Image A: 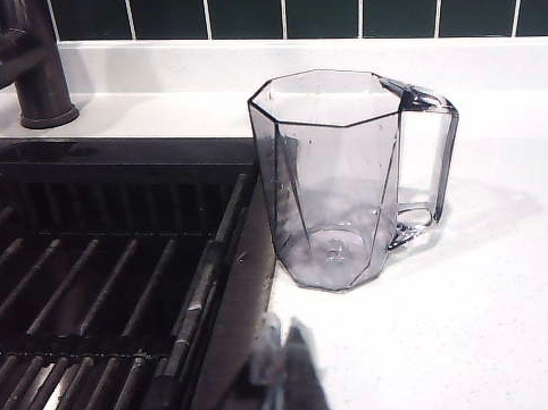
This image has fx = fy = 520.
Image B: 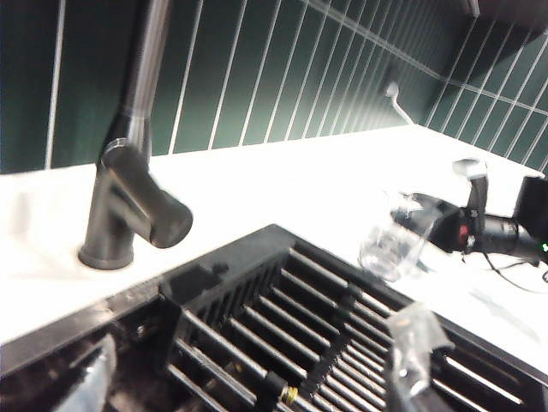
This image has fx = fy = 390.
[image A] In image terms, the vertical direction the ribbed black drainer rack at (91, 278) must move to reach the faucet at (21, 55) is up.
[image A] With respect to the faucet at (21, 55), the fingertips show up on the right side of the frame.
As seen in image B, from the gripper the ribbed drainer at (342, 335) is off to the right.
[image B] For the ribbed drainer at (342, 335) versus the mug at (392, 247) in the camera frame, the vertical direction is down.
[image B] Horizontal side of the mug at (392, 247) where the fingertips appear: left
